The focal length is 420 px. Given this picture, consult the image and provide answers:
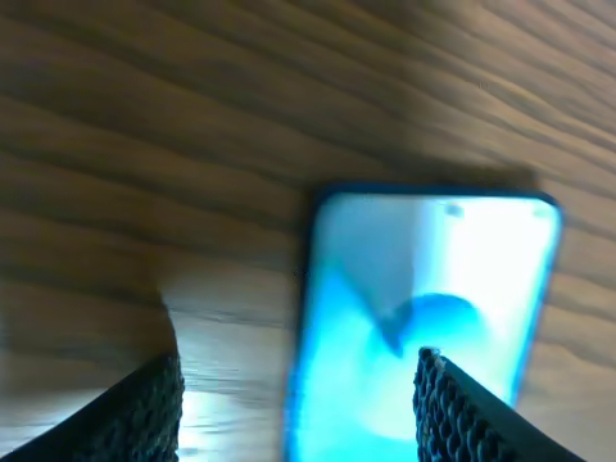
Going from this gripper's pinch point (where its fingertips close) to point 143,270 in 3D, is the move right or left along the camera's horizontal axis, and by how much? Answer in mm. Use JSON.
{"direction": "left", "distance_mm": 33}

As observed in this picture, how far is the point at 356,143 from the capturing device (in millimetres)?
98

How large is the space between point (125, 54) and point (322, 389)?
0.287 feet

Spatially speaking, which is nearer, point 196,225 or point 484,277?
point 196,225

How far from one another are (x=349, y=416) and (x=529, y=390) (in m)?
0.08

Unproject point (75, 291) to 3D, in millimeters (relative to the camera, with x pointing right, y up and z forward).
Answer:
(-47, -12, 83)

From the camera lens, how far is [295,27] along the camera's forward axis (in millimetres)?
85

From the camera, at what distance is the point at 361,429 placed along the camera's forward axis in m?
0.11

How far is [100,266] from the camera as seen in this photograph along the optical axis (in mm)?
84

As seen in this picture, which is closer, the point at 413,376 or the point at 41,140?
the point at 41,140

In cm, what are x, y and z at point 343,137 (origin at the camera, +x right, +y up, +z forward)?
(0.8, 2.1, 9.6)

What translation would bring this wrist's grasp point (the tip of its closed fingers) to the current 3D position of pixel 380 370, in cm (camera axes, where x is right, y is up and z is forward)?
(2.1, -0.3, 1.5)

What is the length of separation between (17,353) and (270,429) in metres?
0.06

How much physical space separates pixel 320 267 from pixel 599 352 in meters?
0.13

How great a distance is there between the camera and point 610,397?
17.2 cm

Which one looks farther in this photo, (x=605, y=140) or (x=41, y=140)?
(x=605, y=140)

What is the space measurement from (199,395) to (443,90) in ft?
0.31

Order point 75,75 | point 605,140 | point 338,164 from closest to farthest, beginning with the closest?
1. point 75,75
2. point 338,164
3. point 605,140

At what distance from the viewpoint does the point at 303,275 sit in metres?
0.10

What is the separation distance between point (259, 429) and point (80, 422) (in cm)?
5.8

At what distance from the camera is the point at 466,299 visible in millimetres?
114

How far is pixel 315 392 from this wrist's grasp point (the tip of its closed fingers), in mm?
14

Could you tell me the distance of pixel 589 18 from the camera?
0.11 meters

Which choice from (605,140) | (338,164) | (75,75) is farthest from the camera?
(605,140)

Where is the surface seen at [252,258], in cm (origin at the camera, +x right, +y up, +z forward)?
(-1.3, -0.6, 9.6)

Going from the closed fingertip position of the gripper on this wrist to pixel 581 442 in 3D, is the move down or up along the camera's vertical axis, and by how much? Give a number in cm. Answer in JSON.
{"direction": "down", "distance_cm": 5.4}

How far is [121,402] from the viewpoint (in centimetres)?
6.9
